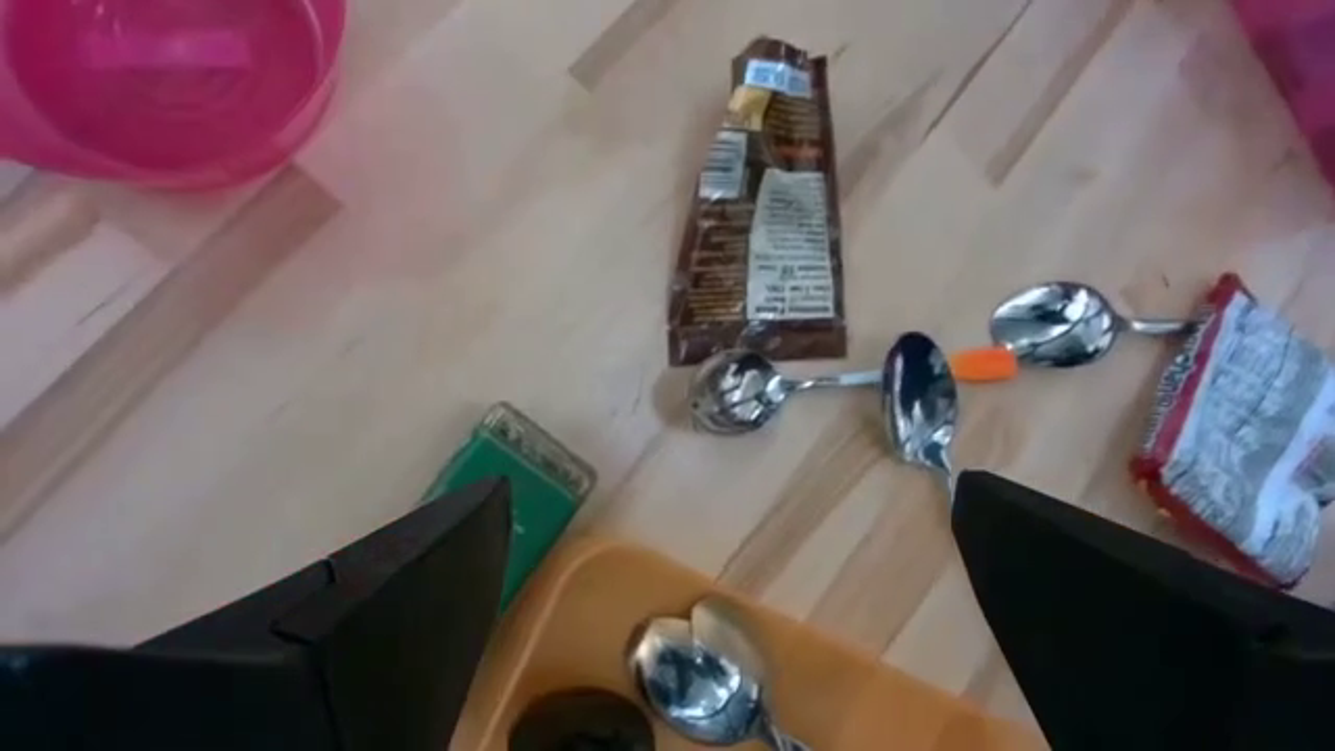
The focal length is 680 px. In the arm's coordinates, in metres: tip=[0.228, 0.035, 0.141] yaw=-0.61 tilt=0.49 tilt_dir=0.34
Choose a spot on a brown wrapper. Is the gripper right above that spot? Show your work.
Brown wrapper: at (758, 280)
Spot straight below the gripper: (583, 449)
Error right in the image ~ 0.071 m
Error up in the image ~ 0.067 m
Image right, in the arm's axes = (cos(yaw), sin(yaw)) = (cos(-0.61), sin(-0.61)) = (0.820, -0.573)
Image up, in the arm's axes = (-sin(yaw), cos(yaw)) = (0.573, 0.820)
Move = error right * image right + error up * image up = 0.071 * (0.820, -0.573) + 0.067 * (0.573, 0.820) = (0.097, 0.014) m
Target = tip + move = (0.228, 0.035) + (0.097, 0.014) = (0.325, 0.049) m
Distance to move = sqrt(0.097**2 + 0.014**2) = 0.098 m
Lined up (within 0.02 m)? 0.098 >= 0.02, so no
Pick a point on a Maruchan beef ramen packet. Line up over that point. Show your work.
Maruchan beef ramen packet: at (1235, 459)
Spot straight below the gripper: (583, 449)
Error right in the image ~ 0.308 m
Error up in the image ~ -0.012 m
Image right, in the arm's axes = (cos(yaw), sin(yaw)) = (cos(-0.61), sin(-0.61)) = (0.820, -0.573)
Image up, in the arm's axes = (-sin(yaw), cos(yaw)) = (0.573, 0.820)
Move = error right * image right + error up * image up = 0.308 * (0.820, -0.573) + (-0.012) * (0.573, 0.820) = (0.246, -0.186) m
Target = tip + move = (0.228, 0.035) + (0.246, -0.186) = (0.474, -0.151) m
Distance to move = sqrt(0.246**2 + (-0.186)**2) = 0.308 m
Lined up already (within 0.02 m)? 0.308 >= 0.02, so no
